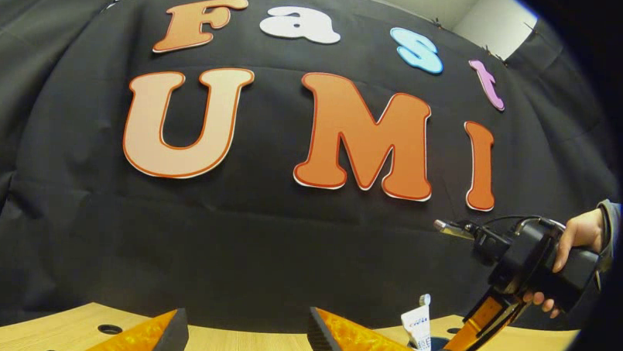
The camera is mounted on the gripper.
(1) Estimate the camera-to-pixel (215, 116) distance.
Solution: About 52.4 cm.
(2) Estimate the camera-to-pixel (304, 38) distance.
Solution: About 65.4 cm.
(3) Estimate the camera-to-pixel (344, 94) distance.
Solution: About 61.2 cm.
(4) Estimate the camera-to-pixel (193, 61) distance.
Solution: About 55.8 cm.
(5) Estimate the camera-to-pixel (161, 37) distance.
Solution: About 56.5 cm.
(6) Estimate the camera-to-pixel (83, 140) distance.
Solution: About 42.0 cm.
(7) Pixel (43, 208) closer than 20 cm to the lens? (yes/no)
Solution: No
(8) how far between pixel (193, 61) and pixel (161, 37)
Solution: It comes to 20.1 cm.
